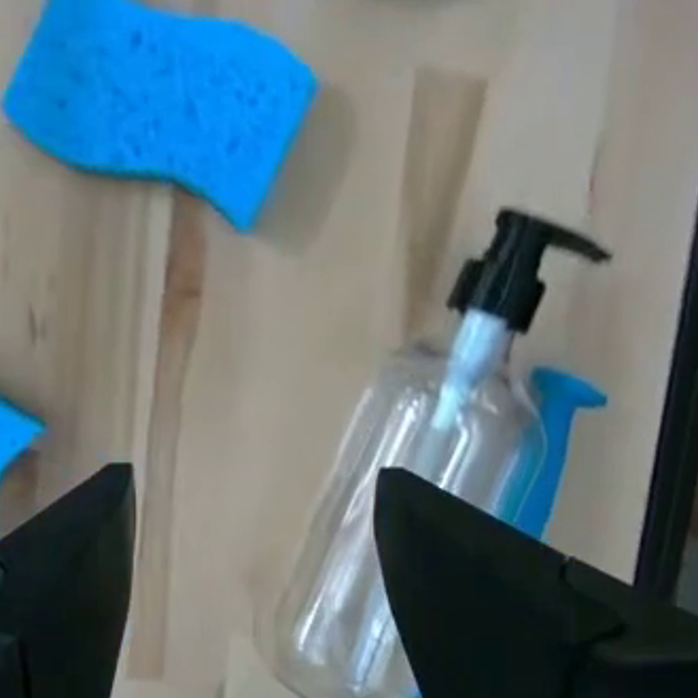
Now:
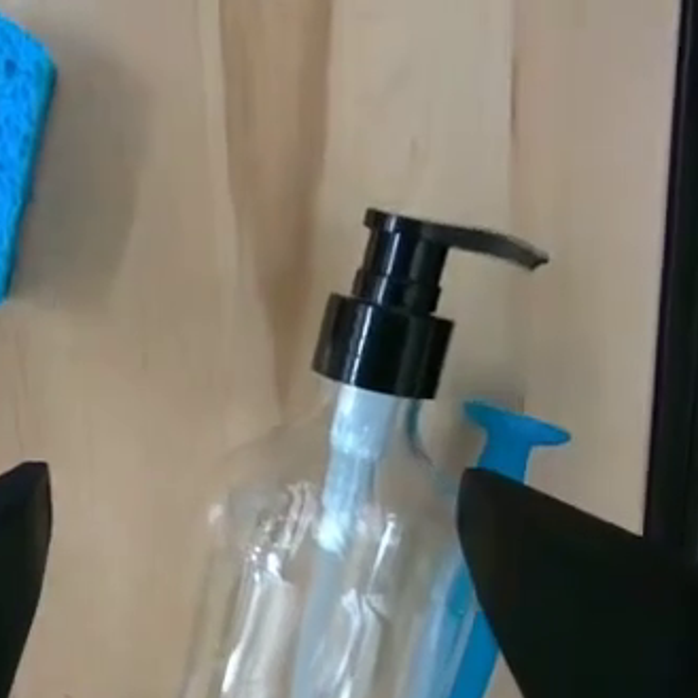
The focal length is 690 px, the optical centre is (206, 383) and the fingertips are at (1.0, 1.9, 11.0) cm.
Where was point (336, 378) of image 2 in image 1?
[462, 310]
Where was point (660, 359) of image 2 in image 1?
[674, 369]
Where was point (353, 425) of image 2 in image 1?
[467, 344]
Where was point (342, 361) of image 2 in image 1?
[469, 298]
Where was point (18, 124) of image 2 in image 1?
[290, 118]
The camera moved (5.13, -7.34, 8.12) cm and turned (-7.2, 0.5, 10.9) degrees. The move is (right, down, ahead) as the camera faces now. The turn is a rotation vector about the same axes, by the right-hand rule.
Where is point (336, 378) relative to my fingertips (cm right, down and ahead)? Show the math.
Same point in image 1: (462, 310)
Lens distortion: small
With the camera's turn undone = (462, 310) rotated by (7.2, -0.5, -10.9) degrees = (435, 173)
Parallax in y = 173 - 378 = -205 px
Pixels from centre = 173 - 383 = -210 px
Depth = (focal length × move down - pixels from centre × move ahead) / parallax = (690 × (-7.34) - (-210) × 8.12) / (-205) = (-5064.6 - (-1705.2)) / (-205) = -3359.4 / (-205) = 16.4 cm
Right of the camera = (x - centre x) × depth / focal length = (336 - 206) × 16.4 / 690 = 3.1 cm
Down from the camera = (y - centre y) × depth / focal length = (378 - 383) × 16.4 / 690 = -0.1 cm
Offset = (right, down, depth) - fingertips = (3.1, -0.1, 16.4) - (1.0, 1.9, 11.0) = (2.1, -2.0, 5.4) cm
Would the fingertips close on that exact spot? no
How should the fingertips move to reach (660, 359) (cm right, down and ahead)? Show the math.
Same point in image 1: (674, 369)
Lens distortion: small
With the camera's turn undone = (674, 369) rotated by (7.2, -0.5, -10.9) degrees = (654, 193)
Parallax in y = 193 - 359 = -166 px
Pixels from centre = 193 - 383 = -190 px
Depth = (focal length × move down - pixels from centre × move ahead) / parallax = (690 × (-7.34) - (-190) × 8.12) / (-166) = (-5064.6 - (-1542.8)) / (-166) = -3521.8 / (-166) = 21.2 cm
Right of the camera ≈ 14.1 cm
Down from the camera ≈ -0.7 cm
Offset = (right, down, depth) - fingertips = (14.1, -0.7, 21.2) - (1.0, 1.9, 11.0) = (13.1, -2.6, 10.2) cm
Would the fingertips close on that exact spot? no
